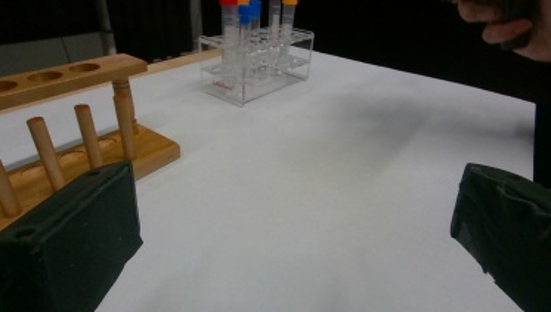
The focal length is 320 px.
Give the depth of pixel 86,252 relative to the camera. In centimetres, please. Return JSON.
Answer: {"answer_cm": 6.2}
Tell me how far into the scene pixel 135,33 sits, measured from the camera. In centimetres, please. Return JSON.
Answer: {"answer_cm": 224.6}
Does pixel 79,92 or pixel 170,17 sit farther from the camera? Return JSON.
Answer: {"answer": "pixel 170,17"}
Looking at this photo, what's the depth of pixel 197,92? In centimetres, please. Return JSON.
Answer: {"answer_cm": 45.0}
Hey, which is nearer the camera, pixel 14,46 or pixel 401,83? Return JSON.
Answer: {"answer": "pixel 401,83"}
